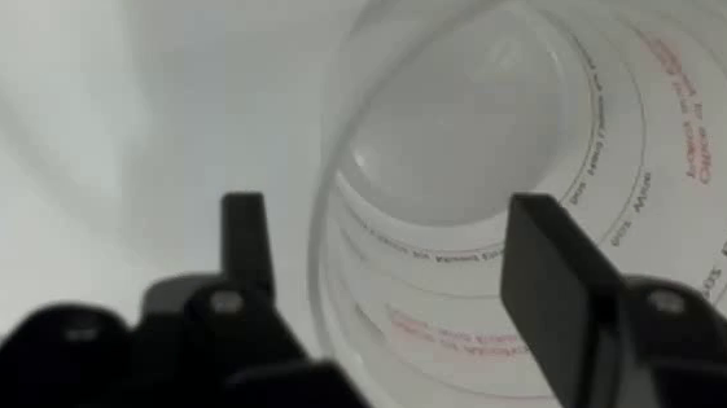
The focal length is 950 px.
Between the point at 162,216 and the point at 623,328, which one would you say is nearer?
the point at 623,328

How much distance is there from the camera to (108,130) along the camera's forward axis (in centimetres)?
25.0

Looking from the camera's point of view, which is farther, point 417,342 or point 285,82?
point 417,342

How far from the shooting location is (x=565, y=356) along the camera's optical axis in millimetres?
152

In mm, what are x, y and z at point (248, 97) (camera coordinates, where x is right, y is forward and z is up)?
(-31, 255, 29)

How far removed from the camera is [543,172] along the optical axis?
0.875 ft

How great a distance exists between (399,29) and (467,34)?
18 millimetres

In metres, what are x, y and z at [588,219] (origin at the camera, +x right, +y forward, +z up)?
(0.059, 0.267, -0.004)

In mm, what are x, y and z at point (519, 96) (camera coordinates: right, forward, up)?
(41, 265, 29)

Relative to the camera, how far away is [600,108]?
26.2 centimetres

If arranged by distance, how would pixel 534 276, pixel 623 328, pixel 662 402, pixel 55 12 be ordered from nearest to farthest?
pixel 662 402
pixel 623 328
pixel 534 276
pixel 55 12

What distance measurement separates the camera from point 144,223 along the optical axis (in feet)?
0.852

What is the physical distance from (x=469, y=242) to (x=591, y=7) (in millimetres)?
71

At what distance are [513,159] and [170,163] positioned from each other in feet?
0.308

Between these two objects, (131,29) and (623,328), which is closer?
(623,328)

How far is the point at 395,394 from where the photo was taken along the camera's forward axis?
0.288m

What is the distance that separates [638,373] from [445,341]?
0.167 metres

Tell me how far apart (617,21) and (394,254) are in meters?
0.086

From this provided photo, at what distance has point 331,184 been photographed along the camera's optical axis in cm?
26.6

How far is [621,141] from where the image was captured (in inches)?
10.36

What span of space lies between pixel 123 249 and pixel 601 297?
0.156 metres

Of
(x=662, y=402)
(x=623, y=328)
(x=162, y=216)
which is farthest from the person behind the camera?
(x=162, y=216)

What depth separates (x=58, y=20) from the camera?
0.238 m
